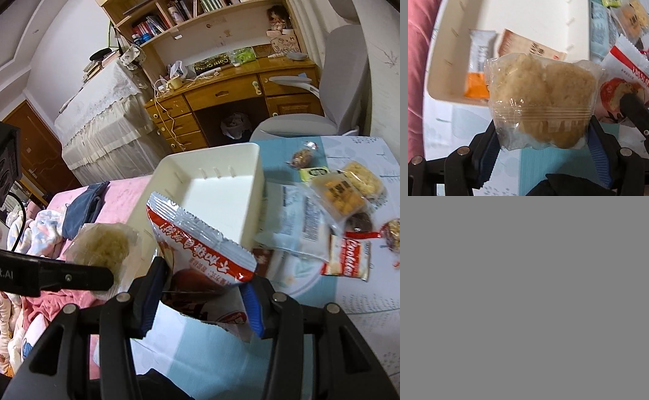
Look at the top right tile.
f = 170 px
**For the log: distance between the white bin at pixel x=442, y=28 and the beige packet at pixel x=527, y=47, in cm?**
16.1 cm

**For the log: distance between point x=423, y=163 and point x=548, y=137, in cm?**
7.3 cm

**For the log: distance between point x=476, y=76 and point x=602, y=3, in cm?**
34.1 cm

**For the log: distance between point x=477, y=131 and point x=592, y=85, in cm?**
26.0 cm

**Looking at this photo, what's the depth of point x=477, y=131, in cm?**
30.9 cm

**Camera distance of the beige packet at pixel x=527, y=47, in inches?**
12.1 in

